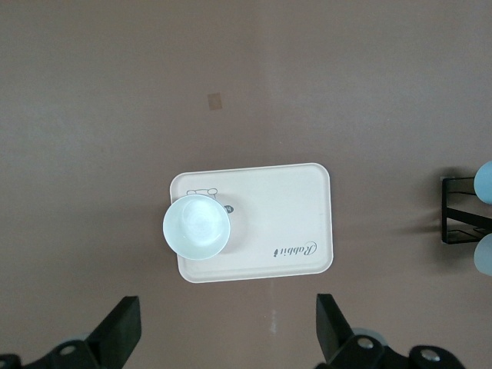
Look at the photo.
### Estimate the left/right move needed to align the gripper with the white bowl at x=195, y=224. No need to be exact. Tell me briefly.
Probably 91 millimetres to the left.

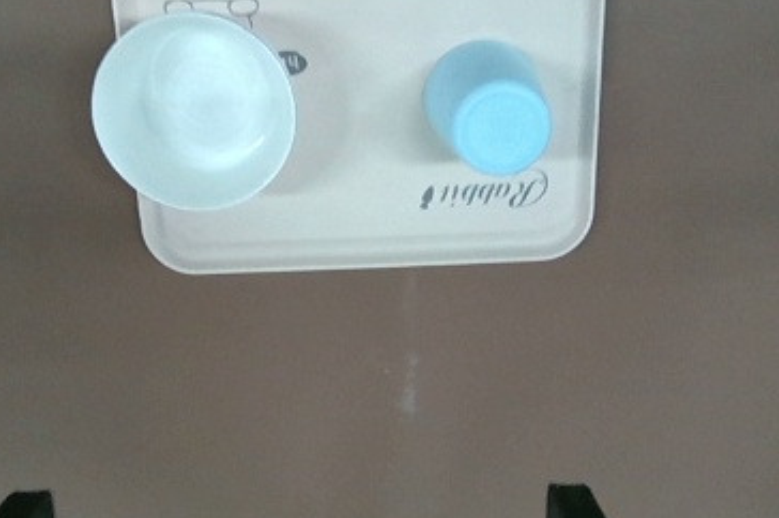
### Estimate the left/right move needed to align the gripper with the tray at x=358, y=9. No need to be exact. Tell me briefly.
Probably 10 millimetres to the right.

